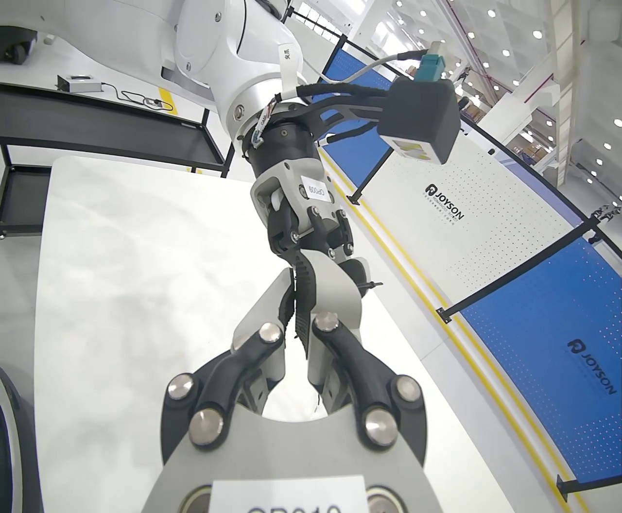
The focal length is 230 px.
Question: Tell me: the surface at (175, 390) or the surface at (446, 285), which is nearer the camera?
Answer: the surface at (175, 390)

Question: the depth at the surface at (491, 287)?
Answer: 1481 millimeters

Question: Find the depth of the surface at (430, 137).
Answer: 121 millimeters

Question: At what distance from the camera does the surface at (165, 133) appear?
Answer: 798 millimeters

